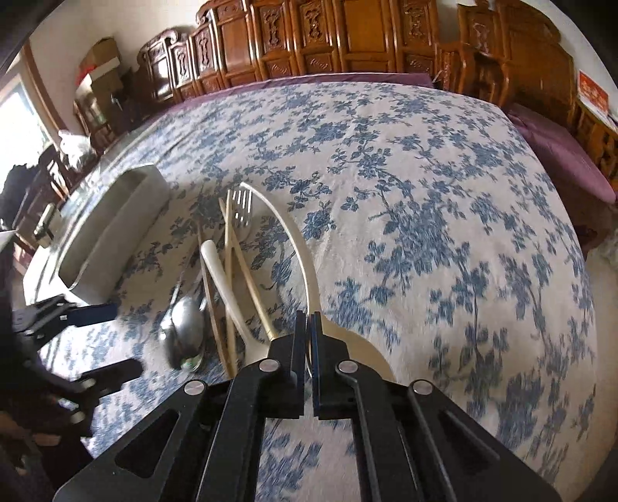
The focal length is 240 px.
Please tell me whether the point at (253, 229) or the point at (282, 429) is farther from the camera.
=> The point at (253, 229)
How much more distant than the point at (488, 189) is the point at (459, 98)?
=> Roughly 5.9 inches
How far is the point at (349, 268) located from the point at (356, 314)?
=> Roughly 1.5 inches
Give me the range from the camera to the point at (349, 268).
=> Roughly 7.3 inches
